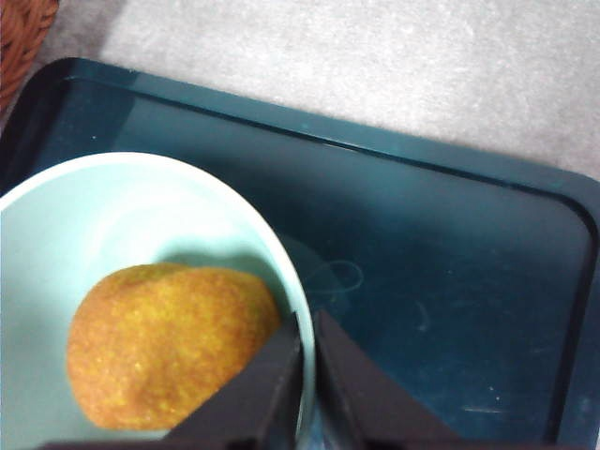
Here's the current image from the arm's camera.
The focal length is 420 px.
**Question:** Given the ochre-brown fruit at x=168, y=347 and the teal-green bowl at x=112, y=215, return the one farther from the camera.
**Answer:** The teal-green bowl.

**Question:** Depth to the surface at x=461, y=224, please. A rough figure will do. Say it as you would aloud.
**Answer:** One hundred sixty-two millimetres.

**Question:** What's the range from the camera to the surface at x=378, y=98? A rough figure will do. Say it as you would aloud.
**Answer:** One hundred eighty-one millimetres.

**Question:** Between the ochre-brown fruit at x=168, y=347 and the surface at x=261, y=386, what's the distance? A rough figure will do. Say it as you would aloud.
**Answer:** Forty-seven millimetres.

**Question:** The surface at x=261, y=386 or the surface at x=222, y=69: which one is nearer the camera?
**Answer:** The surface at x=261, y=386.

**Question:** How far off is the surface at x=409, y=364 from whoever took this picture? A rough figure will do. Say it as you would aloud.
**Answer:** One hundred fifty-six millimetres.

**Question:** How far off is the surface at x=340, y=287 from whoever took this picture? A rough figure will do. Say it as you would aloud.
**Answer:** One hundred sixty-five millimetres.

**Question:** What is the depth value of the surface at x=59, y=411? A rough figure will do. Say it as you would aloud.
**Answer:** One hundred forty-three millimetres.

